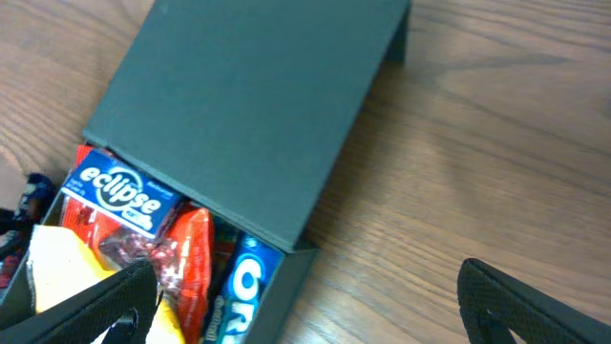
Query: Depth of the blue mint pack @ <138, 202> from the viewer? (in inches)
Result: 8.7 in
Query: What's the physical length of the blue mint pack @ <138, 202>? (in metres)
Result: 0.079 m
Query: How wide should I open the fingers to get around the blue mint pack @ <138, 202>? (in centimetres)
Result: 3.7 cm
